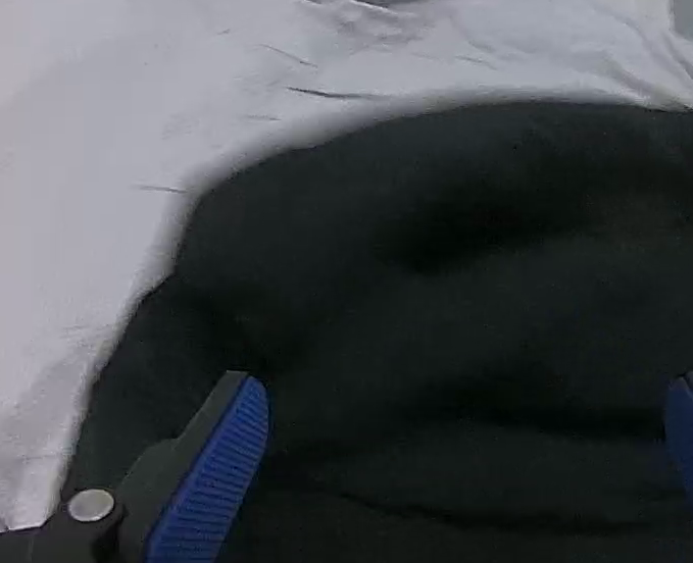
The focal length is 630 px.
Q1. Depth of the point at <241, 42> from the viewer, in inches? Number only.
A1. 23.9

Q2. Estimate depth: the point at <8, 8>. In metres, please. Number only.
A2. 0.606

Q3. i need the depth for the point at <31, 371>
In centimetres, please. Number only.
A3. 37.8

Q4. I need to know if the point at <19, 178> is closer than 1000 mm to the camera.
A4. yes

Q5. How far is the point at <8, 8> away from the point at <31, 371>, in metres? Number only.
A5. 0.467

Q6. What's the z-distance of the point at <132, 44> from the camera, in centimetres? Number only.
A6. 57.1

